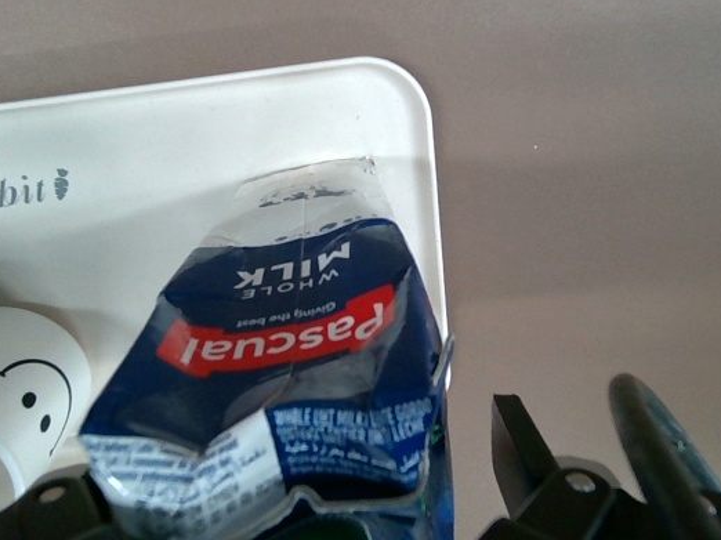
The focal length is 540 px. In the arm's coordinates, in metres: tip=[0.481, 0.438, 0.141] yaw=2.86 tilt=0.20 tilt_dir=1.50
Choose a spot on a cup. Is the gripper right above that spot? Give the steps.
Cup: pixel (4, 370)
Going straight down, the gripper lands at: (335, 239)
Gap right in the picture ≈ -0.159 m
Gap up in the picture ≈ -0.042 m
Picture right, in the arm's axes = (cos(yaw), sin(yaw)) = (cos(2.86), sin(2.86)) = (-0.961, 0.278)
Picture up, in the arm's axes = (-sin(yaw), cos(yaw)) = (-0.278, -0.961)
Move = gap right × picture right + gap up × picture up = -0.159 × (-0.961, 0.278) + (-0.042) × (-0.278, -0.961) = (0.164, -0.004) m
Goal = tip + move = (0.481, 0.438) + (0.164, -0.004) = (0.645, 0.434) m
Length of the move = √(0.164² + (-0.004)²) = 0.164 m
Lined up (within 0.02 m)? 0.164 ≥ 0.02, so no
